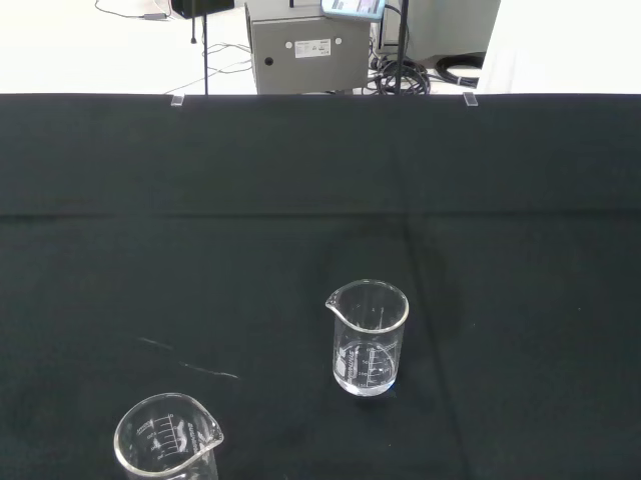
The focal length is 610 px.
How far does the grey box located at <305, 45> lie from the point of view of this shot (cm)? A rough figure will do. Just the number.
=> 223
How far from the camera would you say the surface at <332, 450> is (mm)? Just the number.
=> 547
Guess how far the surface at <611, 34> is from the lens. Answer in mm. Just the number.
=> 1436
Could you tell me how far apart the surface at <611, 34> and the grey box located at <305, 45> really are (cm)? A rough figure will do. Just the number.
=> 111
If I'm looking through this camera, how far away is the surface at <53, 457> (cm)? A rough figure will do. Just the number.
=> 54
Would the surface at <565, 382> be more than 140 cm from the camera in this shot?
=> Nope
